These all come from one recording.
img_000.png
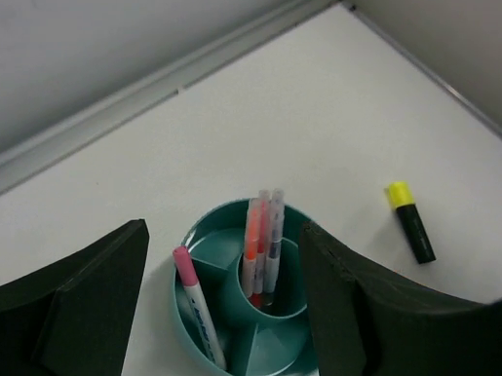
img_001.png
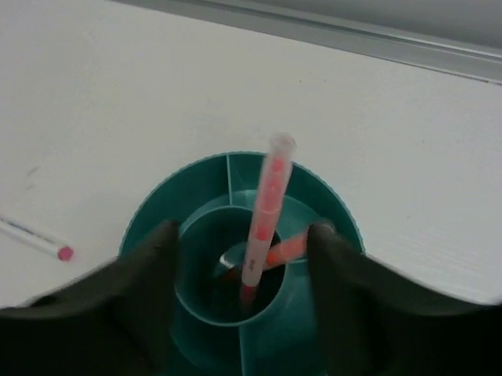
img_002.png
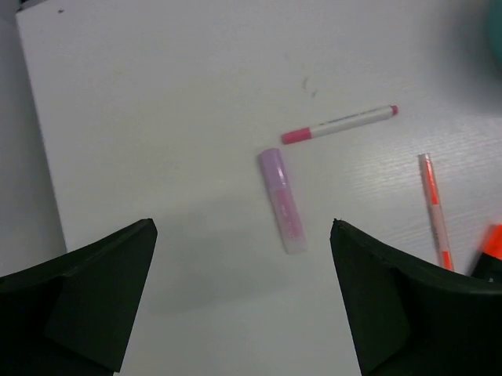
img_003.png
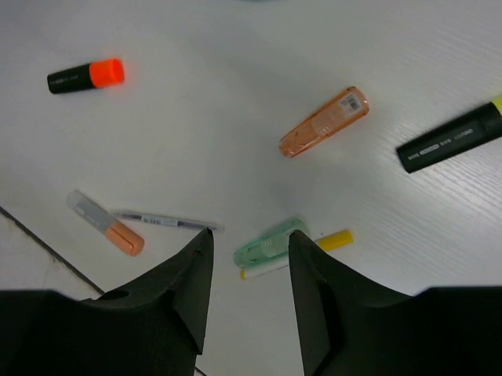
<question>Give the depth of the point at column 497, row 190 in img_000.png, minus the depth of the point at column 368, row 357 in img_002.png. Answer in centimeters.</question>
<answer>46.3 centimeters</answer>
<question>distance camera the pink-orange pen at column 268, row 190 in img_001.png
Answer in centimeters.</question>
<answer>16.6 centimeters</answer>
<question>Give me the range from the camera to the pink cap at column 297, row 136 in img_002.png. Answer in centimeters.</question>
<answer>34.0 centimeters</answer>
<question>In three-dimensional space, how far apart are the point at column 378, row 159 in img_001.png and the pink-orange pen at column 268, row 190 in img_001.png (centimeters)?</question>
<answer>19.5 centimeters</answer>
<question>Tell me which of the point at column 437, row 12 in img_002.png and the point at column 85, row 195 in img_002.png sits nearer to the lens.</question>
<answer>The point at column 437, row 12 in img_002.png</answer>
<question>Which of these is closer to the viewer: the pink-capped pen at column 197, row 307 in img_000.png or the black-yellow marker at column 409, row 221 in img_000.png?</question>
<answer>The pink-capped pen</answer>
